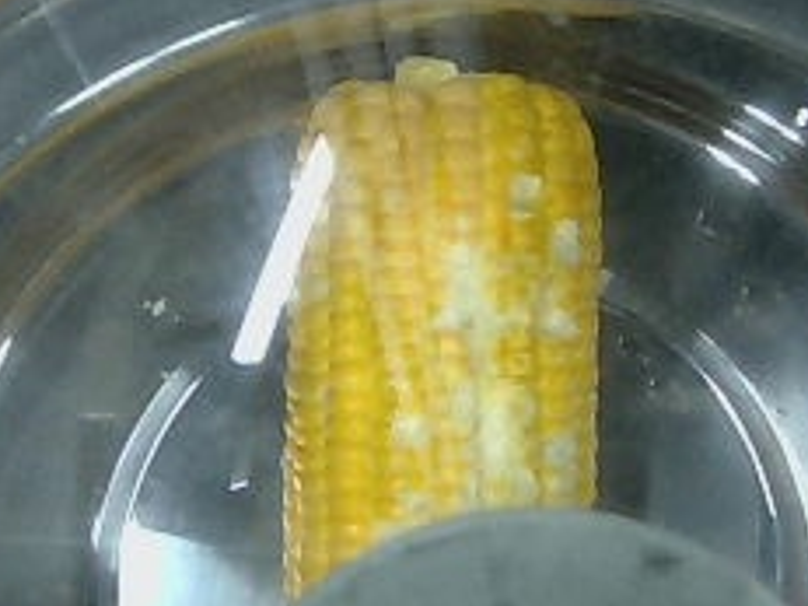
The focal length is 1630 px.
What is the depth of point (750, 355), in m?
0.308
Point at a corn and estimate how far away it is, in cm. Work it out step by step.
Position in the image: (449, 274)
Opposite edges: (292, 325), (596, 332)
Apparent size = √((596 − 292)² + (332 − 325)²) = 304 px
Physical size ≈ 4.8 cm
Depth = focal length × physical size / apparent size = 1630 × 4.8 / 304 = 25.7 cm
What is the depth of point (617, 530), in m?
0.169
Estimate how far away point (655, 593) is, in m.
0.164
